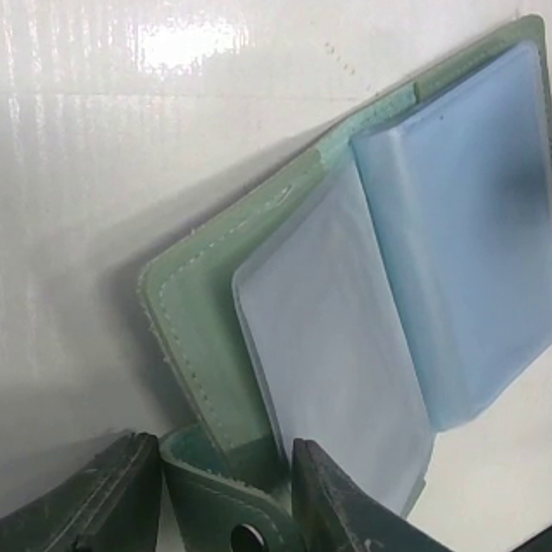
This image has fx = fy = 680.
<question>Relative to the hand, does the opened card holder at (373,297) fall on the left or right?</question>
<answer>Right.</answer>
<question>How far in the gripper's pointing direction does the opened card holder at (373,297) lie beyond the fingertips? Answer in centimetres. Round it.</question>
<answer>4 centimetres.</answer>
